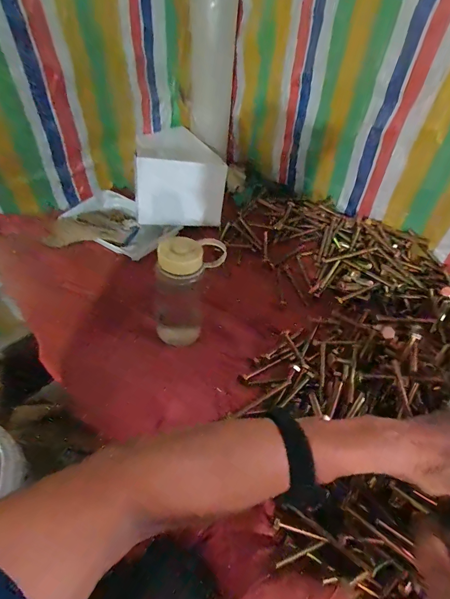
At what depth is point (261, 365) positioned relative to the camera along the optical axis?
0.475m

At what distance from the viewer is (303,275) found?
1.982 feet

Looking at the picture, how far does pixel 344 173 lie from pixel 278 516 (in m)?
0.625

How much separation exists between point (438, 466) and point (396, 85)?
55.5cm

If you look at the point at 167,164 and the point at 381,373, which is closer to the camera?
the point at 381,373

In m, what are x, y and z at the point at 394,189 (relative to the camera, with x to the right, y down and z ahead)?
(0.317, -0.204, 0.588)

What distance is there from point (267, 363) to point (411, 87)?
0.481m

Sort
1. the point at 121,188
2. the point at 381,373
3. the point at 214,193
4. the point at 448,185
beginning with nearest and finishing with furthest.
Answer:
the point at 381,373 → the point at 448,185 → the point at 214,193 → the point at 121,188

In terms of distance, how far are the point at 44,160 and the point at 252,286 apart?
0.504 metres

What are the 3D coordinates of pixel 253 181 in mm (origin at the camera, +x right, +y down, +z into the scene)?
(72, -292, 796)

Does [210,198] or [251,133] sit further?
[251,133]

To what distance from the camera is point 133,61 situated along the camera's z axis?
0.666 metres

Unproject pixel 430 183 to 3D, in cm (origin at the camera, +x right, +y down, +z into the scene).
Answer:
(35.0, -19.6, 53.3)

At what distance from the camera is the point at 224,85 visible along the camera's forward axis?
76.1cm

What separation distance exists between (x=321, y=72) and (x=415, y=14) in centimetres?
17.3

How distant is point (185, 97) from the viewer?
769 mm

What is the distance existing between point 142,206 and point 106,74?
267 millimetres

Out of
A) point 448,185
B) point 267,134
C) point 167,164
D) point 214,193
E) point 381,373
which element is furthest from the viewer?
point 267,134

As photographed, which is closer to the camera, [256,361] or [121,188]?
[256,361]

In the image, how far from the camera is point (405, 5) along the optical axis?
0.460m

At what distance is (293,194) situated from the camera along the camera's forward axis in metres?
0.759

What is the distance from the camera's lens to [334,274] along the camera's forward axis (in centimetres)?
59.6

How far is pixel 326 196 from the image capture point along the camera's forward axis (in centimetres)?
71.5
